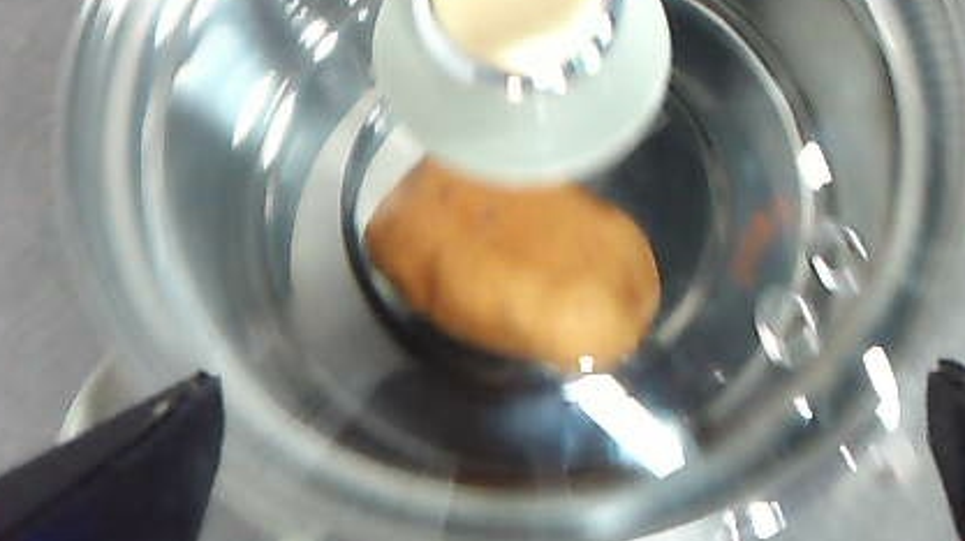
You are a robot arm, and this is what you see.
the potato @ (514, 262) left-right relation to gripper = left
the potato @ (514, 262) offset from fingertips along pointing direction (cm) = 17
